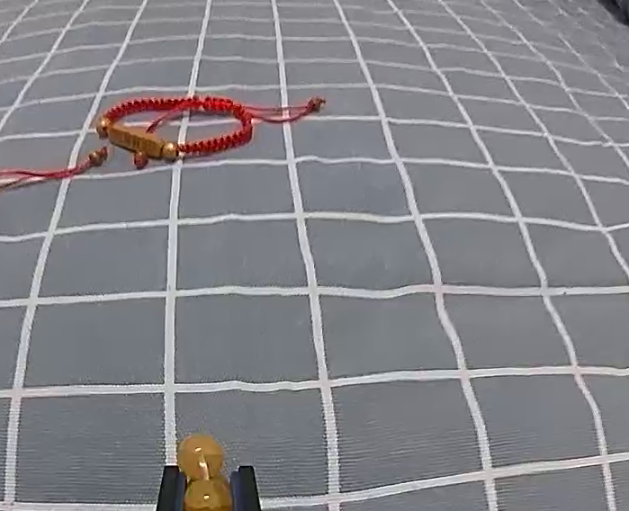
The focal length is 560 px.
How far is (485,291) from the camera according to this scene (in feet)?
0.686

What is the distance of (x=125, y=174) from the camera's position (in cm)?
23.2

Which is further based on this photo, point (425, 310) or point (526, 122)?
point (526, 122)

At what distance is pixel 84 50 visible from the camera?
0.322m

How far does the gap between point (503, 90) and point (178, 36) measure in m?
0.211

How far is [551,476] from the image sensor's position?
0.527 ft

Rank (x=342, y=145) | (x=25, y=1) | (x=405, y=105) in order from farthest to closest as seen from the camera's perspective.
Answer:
(x=25, y=1)
(x=405, y=105)
(x=342, y=145)

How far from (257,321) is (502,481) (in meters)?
0.097

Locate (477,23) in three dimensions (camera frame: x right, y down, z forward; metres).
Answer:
(0.140, -0.194, 0.421)

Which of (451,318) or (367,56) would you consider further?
(367,56)

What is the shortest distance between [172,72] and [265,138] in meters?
0.088

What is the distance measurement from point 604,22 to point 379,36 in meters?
0.338

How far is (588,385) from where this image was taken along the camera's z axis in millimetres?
187

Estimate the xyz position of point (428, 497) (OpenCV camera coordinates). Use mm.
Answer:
(36, 70, 152)

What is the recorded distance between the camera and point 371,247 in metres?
0.215

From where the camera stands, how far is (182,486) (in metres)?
0.101

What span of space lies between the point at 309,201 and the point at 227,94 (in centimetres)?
9.7

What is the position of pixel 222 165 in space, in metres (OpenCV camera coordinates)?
(-0.039, -0.040, 0.239)

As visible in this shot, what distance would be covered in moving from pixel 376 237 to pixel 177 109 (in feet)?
0.398

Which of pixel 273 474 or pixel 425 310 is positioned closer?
pixel 273 474

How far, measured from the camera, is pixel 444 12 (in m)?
0.429

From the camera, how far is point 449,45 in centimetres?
37.4

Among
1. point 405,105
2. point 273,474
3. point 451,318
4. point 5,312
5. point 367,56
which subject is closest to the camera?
point 273,474
